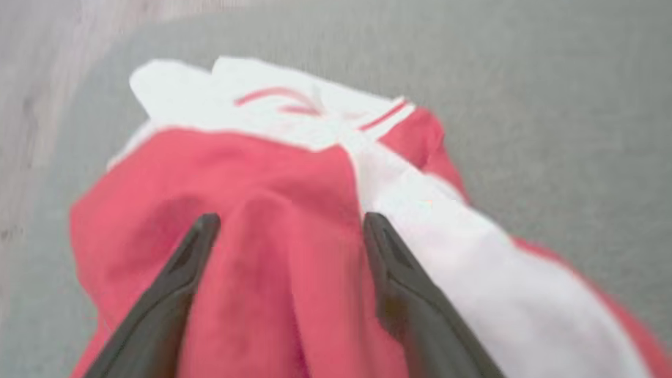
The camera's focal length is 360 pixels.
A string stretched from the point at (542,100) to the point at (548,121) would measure 0.013 metres.
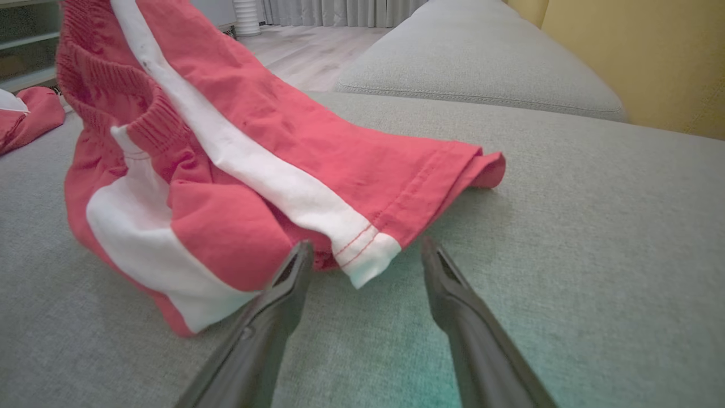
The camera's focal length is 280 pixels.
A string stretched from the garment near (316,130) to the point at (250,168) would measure 0.048 metres.
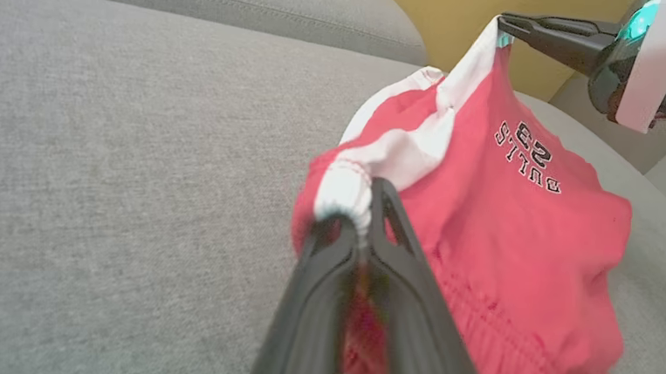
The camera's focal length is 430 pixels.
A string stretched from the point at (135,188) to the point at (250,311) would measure 0.059 metres.
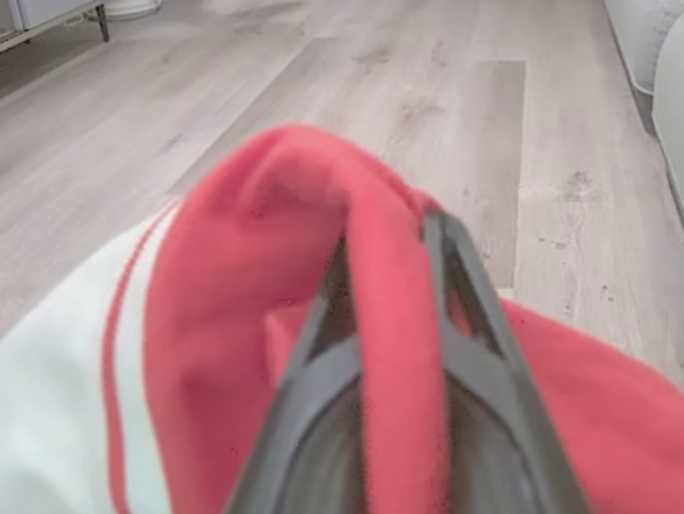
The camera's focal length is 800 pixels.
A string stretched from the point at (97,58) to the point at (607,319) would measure 2.106 metres.
